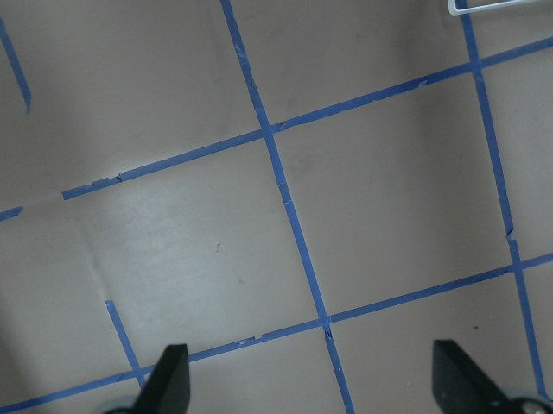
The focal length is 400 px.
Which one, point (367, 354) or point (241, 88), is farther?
point (367, 354)

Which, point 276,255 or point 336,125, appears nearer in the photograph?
point 336,125

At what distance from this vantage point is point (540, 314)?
49.0 centimetres

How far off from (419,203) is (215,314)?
27.8cm

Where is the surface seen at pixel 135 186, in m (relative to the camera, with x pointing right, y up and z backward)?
(-0.166, 0.024, -0.467)

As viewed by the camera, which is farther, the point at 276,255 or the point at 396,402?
the point at 396,402

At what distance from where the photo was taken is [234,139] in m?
0.46

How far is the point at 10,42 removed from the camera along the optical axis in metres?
0.44

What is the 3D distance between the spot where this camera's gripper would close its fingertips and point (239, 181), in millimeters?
321

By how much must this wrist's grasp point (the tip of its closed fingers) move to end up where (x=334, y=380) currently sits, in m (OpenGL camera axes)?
(0.060, -0.164, -0.350)

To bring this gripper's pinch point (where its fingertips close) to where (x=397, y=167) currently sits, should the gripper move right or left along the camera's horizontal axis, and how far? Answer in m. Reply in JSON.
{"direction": "right", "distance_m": 0.124}

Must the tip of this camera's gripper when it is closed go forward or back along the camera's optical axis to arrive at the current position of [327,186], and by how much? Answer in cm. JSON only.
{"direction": "forward", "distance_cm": 30.3}

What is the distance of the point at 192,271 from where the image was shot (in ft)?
1.59

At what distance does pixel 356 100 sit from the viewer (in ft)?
1.46

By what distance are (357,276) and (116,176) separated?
0.31 m

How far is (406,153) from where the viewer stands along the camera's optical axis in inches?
17.91

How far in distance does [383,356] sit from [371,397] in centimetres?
5.9

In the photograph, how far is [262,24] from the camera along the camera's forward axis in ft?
1.42

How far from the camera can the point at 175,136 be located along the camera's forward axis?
455 mm

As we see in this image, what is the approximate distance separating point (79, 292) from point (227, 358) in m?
0.20

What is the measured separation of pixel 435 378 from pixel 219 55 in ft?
1.28

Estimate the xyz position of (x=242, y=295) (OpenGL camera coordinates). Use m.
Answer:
(-0.044, -0.108, -0.490)

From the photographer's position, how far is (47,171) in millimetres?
465

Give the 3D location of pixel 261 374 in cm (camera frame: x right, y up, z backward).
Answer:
(-2.1, -21.3, -51.0)

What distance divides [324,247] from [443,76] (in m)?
0.23
